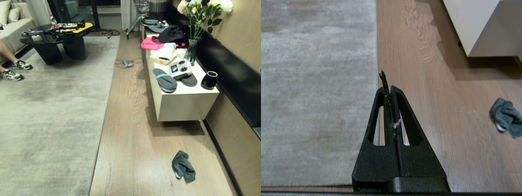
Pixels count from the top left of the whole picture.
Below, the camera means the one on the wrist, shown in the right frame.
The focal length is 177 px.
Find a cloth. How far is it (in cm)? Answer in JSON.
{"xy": [507, 118], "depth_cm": 79.9}
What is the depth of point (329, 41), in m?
1.136
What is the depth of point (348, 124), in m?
0.825
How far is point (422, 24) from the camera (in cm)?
124.0
